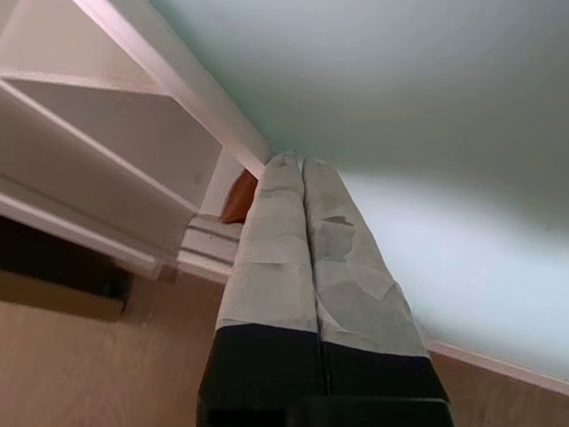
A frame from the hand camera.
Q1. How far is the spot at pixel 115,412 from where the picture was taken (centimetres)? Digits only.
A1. 87.5

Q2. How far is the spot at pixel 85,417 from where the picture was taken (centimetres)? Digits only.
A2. 89.3

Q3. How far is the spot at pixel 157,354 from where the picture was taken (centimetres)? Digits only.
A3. 88.6

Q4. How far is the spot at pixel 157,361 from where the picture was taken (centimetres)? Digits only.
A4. 88.1

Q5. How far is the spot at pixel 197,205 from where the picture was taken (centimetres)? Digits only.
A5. 84.2

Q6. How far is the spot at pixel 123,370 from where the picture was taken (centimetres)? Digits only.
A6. 89.8

